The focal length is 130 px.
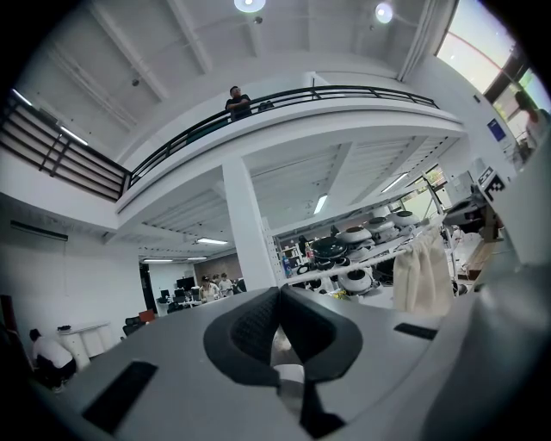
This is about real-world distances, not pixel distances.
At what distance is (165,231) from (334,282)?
3.666 m

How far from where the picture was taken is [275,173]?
80.10 inches

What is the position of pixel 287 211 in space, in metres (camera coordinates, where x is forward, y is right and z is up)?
(3.644, 0.241, 0.308)

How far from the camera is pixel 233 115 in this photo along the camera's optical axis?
5.127 ft

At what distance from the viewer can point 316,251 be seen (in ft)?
3.767

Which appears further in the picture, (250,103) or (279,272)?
(250,103)

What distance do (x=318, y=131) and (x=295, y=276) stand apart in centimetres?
140.5

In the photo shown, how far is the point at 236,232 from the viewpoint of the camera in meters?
1.013

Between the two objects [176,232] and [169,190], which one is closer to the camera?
[169,190]

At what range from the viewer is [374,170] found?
2.751 m

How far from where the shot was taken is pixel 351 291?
1.052m

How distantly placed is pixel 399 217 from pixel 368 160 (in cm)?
179.1

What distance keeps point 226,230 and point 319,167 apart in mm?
3214

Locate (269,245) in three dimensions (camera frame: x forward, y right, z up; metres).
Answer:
(1.070, -0.079, -0.189)

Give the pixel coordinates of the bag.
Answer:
(421, 267)

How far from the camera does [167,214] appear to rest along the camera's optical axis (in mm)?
2066

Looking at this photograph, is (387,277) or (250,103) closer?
(387,277)

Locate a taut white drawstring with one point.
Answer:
(356, 266)

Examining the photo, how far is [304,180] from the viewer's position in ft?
8.093
